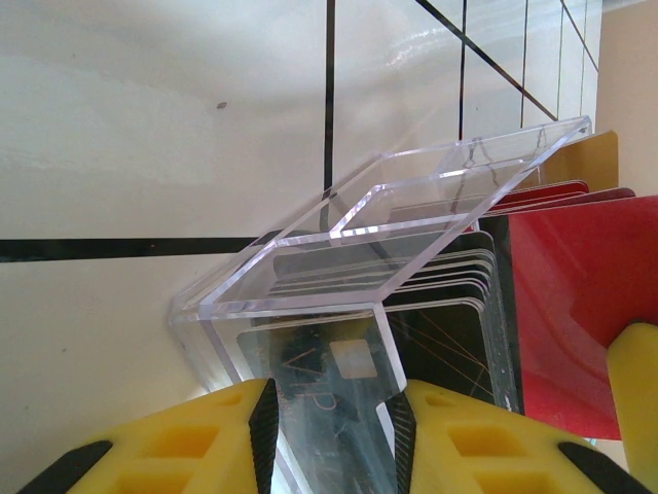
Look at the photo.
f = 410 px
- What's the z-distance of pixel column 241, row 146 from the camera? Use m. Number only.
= 0.105
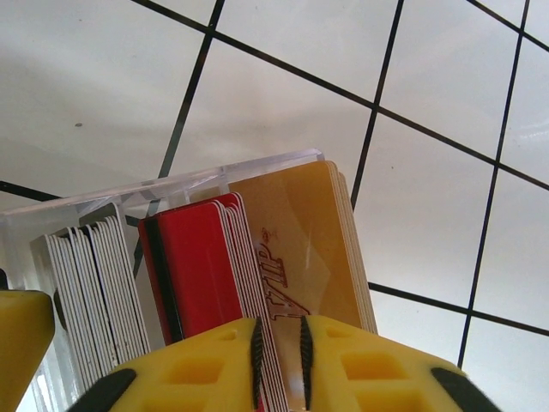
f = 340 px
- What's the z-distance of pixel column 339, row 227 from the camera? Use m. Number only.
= 0.105
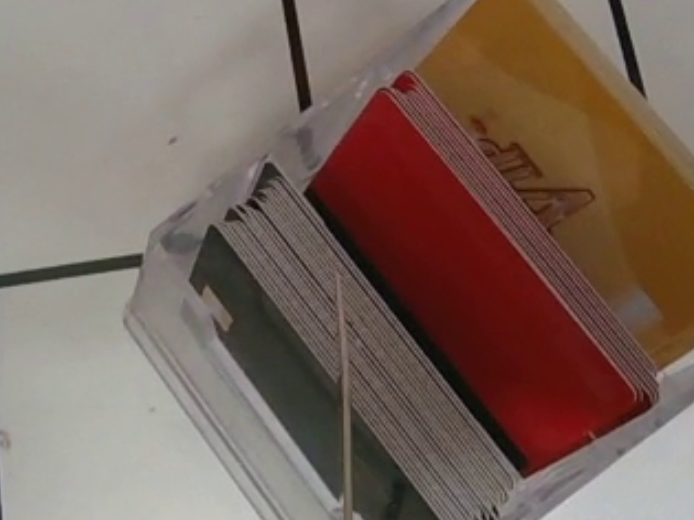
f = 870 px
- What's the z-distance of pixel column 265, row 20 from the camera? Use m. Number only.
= 0.267
